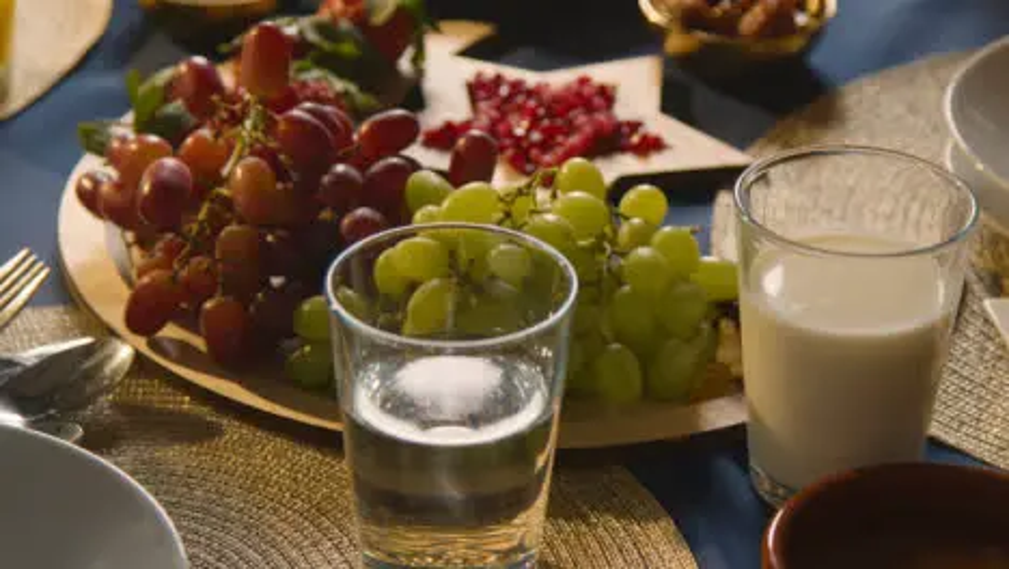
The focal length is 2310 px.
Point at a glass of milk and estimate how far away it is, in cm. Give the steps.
Pixel: (844, 307)
Endpoints: (813, 479), (865, 147)
Size in the image = √((865 - 813)² + (479 - 147)²) = 336 px
True size ≈ 12.3 cm
Distance = focal length · true size / size in the image = 2310 · 12.3 / 336 = 84.6 cm
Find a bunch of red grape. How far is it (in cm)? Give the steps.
Pixel: (253, 197)
Endpoints: (136, 266), (412, 115)
Size in the image = √((412 - 136)² + (266 - 115)²) = 315 px
True size ≈ 12.9 cm
Distance = focal length · true size / size in the image = 2310 · 12.9 / 315 = 94.6 cm
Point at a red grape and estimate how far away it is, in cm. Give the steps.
Pixel: (266, 61)
Endpoints: (264, 98), (268, 22)
Size in the image = √((268 - 264)² + (98 - 22)²) = 76 px
True size ≈ 3.3 cm
Distance = focal length · true size / size in the image = 2310 · 3.3 / 76 = 100.3 cm
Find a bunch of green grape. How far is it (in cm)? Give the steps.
Pixel: (609, 261)
Endpoints: (415, 223), (712, 322)
Size in the image = √((712 - 415)² + (322 - 223)²) = 313 px
True size ≈ 12.3 cm
Distance = focal length · true size / size in the image = 2310 · 12.3 / 313 = 90.8 cm
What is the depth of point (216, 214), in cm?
95.5
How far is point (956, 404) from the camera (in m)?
0.91
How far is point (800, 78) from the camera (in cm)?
121.1
